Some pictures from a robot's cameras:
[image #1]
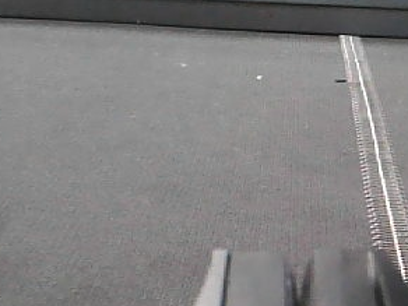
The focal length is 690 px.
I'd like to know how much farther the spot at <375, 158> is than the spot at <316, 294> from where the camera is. approx. 47.0 centimetres
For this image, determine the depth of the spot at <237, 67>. approx. 81.6 centimetres
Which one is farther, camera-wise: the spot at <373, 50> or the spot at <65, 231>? the spot at <373, 50>
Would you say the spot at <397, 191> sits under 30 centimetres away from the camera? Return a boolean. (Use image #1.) false
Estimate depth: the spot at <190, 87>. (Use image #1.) approx. 74.6 centimetres
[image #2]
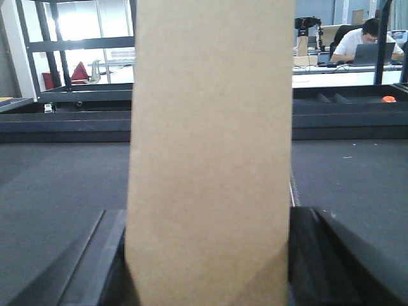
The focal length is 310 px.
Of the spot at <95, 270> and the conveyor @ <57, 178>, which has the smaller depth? the spot at <95, 270>
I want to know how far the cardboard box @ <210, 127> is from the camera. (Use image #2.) approx. 9.2 centimetres
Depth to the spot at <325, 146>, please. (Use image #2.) approx. 94.8 centimetres
